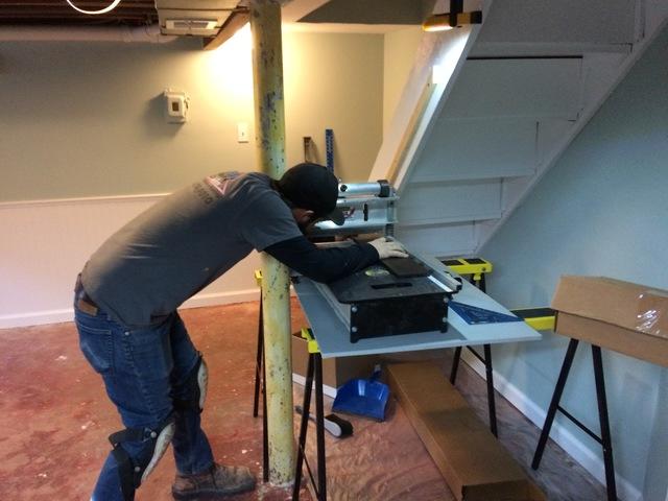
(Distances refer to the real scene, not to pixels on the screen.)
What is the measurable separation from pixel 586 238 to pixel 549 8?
908 mm

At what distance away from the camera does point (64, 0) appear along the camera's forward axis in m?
2.36

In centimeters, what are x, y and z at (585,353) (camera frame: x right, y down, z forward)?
(99, 41, 208)

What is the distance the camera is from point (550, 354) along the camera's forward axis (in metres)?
2.32

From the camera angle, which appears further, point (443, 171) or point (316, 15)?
point (316, 15)

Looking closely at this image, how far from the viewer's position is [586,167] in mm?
2016

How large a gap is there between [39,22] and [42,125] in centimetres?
60

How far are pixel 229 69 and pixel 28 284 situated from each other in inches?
76.2

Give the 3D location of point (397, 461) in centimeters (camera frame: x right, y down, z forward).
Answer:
(26, 87, 217)

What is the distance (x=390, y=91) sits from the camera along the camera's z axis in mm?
3623

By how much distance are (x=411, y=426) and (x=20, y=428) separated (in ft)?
5.80

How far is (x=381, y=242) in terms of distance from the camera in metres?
1.78

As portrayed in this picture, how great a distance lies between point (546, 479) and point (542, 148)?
1.30 m

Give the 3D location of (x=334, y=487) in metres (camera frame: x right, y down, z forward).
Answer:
(0.00, 0.91, 2.02)

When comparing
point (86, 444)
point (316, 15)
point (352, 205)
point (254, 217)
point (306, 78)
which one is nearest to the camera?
point (254, 217)

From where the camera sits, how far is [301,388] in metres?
2.71

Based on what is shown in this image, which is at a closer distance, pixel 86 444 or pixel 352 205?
pixel 352 205

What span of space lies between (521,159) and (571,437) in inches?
46.0

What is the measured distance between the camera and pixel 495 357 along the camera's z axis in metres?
2.74

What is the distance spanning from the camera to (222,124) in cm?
354

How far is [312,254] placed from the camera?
150cm

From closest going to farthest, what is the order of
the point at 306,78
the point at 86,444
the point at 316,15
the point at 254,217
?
the point at 254,217 < the point at 86,444 < the point at 316,15 < the point at 306,78

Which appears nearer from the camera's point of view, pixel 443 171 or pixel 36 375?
pixel 443 171
